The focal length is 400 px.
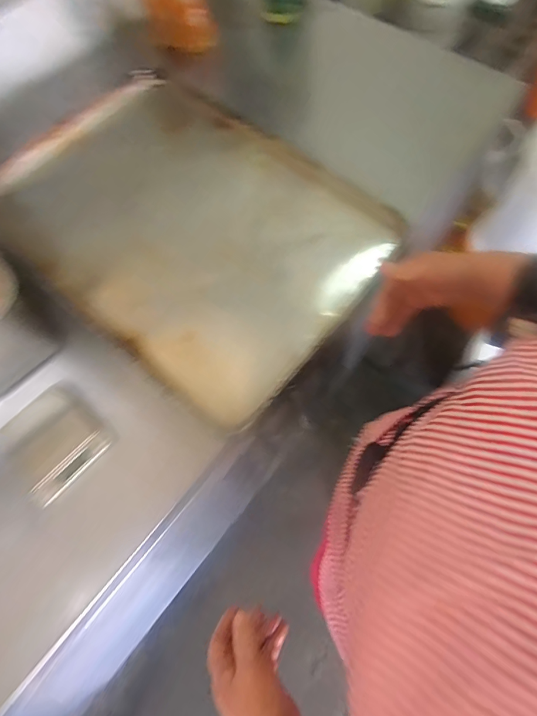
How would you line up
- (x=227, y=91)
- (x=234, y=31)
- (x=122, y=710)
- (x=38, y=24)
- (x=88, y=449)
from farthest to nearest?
(x=122, y=710) → (x=227, y=91) → (x=234, y=31) → (x=38, y=24) → (x=88, y=449)

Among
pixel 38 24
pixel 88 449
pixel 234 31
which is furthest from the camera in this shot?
pixel 234 31

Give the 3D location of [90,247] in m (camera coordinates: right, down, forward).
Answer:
(-0.265, -0.171, 0.617)

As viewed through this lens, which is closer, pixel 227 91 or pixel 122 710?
pixel 227 91

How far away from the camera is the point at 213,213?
25.36 inches

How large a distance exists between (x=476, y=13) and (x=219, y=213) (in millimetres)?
1388

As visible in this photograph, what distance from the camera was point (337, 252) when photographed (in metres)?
0.59

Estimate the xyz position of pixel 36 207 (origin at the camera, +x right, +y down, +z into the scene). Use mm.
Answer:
(-360, -240, 643)

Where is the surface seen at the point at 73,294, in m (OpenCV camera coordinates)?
(-0.273, -0.094, 0.589)

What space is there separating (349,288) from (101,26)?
79.8 cm

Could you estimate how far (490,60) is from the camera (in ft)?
4.91

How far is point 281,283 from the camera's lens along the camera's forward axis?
1.980ft

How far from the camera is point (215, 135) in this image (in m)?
0.65

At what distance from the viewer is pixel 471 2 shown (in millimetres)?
1128

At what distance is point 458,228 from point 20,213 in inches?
42.79

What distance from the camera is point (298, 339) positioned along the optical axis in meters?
0.55

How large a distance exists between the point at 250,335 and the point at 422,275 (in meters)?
0.26

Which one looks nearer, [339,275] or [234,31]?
[339,275]

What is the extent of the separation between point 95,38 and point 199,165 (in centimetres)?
45.7

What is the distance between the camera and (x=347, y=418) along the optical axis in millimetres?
1357

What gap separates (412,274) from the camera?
1.371ft

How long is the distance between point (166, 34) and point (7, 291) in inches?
26.16

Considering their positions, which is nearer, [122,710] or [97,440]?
[97,440]
